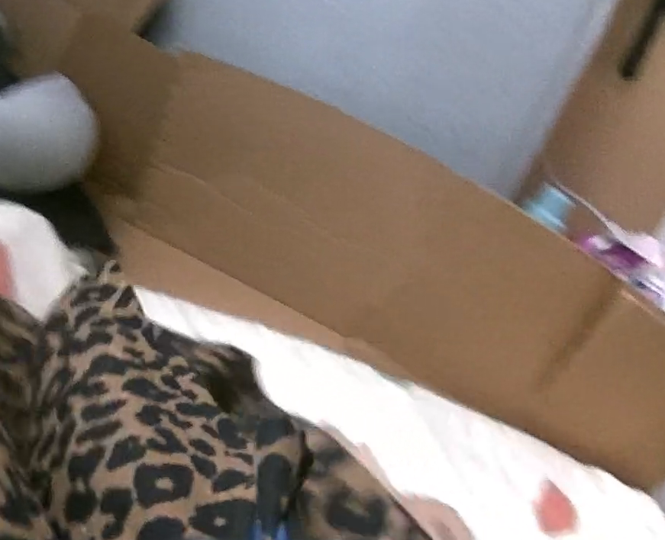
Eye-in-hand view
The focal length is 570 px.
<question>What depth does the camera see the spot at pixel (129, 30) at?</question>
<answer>521 mm</answer>
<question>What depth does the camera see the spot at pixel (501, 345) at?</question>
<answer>619 mm</answer>
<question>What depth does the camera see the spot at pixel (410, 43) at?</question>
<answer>572 mm</answer>
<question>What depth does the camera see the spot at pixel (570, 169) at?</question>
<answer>791 mm</answer>
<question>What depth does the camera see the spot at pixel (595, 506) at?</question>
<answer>532 mm</answer>
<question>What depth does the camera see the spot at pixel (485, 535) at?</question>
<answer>433 mm</answer>
